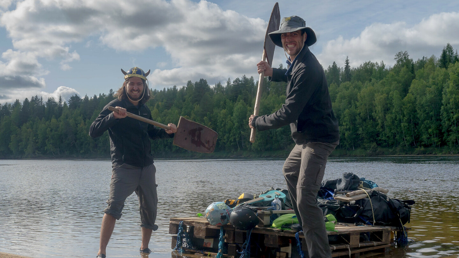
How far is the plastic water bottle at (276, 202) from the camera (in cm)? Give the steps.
Edges: (276, 194), (276, 210)
Real span: about 23.3 cm
Span in the image = 210 - 194 = 16 px
Focal length: about 410 px
Depth = focal length * real span / span in the image = 410 * 23.3 / 16 = 597.1 cm
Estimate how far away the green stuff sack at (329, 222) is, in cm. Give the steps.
Edges: (330, 213), (332, 231)
Real span: about 23.2 cm
Span in the image = sqrt((332 - 330)^2 + (231 - 213)^2) = 18 px
Depth = focal length * real span / span in the image = 410 * 23.2 / 18 = 528.4 cm
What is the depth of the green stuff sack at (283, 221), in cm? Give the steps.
Edges: (271, 226), (297, 218)
Real span: about 35.3 cm
Span in the image = sqrt((297 - 271)^2 + (226 - 218)^2) = 27 px
Depth = focal length * real span / span in the image = 410 * 35.3 / 27 = 536.0 cm
